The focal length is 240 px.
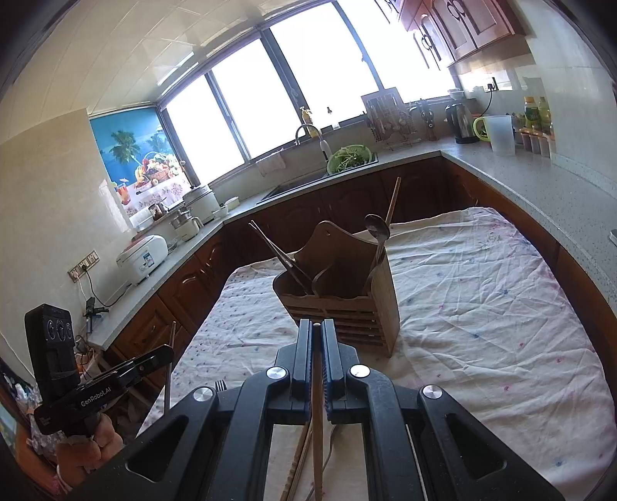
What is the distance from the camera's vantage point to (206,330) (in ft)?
1.799

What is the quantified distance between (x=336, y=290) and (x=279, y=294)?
3.18 inches

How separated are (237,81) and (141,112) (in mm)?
1034

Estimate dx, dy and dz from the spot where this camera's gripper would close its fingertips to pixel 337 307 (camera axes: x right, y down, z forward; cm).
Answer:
(2.8, 1.6, 15.9)

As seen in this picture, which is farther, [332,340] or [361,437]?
[361,437]

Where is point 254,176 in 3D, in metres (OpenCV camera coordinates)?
(-0.497, -0.746, 1.880)

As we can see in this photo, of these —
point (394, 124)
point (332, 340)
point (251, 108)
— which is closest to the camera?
point (332, 340)

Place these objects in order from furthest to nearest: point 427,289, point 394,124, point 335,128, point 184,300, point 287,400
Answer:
point 335,128
point 394,124
point 184,300
point 427,289
point 287,400

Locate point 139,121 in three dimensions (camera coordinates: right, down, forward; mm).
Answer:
(-1680, -1382, 1511)

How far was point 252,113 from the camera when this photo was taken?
1.756 metres

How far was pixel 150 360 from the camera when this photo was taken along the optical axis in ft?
0.555

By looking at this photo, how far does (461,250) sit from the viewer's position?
0.415m

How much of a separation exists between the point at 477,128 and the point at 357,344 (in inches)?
39.28

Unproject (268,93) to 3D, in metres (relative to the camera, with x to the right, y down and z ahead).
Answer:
(-0.387, -1.467, 1.624)

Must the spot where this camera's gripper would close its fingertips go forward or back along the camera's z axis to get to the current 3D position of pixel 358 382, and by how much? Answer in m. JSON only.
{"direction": "back", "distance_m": 0.056}

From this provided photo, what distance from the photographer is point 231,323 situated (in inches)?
20.85

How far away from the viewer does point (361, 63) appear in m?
1.333

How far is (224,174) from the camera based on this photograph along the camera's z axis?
2089 millimetres

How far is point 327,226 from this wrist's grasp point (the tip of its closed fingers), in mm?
198

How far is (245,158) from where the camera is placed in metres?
1.981

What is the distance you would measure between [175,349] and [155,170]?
1684 mm

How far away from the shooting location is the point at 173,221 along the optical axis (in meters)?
1.456

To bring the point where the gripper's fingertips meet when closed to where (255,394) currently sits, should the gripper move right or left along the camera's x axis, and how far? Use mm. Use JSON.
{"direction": "left", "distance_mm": 20}

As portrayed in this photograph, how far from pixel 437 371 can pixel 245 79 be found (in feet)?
7.677

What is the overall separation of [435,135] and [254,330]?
5.079 ft

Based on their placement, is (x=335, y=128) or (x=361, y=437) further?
(x=335, y=128)

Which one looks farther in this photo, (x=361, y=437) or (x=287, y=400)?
(x=361, y=437)
